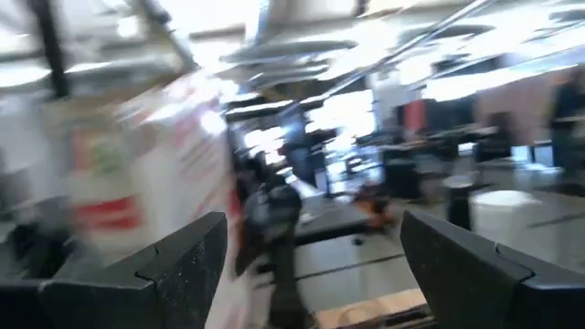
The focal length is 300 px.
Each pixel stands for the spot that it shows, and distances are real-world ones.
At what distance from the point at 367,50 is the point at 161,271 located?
16.479ft

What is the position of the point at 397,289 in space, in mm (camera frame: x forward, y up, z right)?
(2318, -962, 847)

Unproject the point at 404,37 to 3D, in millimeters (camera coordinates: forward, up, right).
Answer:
(4479, 1943, 1748)

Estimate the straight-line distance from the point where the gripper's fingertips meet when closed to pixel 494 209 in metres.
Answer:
2.633

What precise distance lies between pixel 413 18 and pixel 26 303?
528.1cm

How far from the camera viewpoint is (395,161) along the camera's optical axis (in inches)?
183.02

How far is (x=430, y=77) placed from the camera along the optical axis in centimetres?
456.5

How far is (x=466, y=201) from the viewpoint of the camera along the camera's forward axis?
1548 millimetres

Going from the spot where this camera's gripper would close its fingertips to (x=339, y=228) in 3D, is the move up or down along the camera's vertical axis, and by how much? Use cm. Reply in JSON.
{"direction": "down", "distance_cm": 22.8}

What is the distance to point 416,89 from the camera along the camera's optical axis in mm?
4629

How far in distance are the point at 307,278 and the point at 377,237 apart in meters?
1.121

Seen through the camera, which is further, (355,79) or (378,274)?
(355,79)

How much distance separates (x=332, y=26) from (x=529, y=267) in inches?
191.03

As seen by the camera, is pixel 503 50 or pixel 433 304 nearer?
pixel 433 304

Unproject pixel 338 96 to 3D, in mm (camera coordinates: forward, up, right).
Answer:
(4841, 1136, 807)

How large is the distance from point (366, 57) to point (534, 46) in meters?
2.362

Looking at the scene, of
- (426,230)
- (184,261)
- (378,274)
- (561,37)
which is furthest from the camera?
(561,37)

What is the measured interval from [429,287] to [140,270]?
80 mm

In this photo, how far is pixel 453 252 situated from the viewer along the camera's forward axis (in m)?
0.079

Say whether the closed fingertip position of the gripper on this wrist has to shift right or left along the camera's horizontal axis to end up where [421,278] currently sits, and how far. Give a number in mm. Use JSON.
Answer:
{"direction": "right", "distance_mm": 31}

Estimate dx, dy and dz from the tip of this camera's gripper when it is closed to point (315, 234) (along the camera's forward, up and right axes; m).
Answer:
(1.068, -0.250, 0.095)

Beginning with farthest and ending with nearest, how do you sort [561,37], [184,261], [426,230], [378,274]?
[561,37] > [378,274] > [426,230] > [184,261]

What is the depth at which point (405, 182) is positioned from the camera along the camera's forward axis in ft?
15.029

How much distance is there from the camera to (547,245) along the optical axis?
2.469 m

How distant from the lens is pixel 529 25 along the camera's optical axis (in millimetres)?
4262

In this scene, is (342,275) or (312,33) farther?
(312,33)

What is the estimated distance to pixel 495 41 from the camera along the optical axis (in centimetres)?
437.6
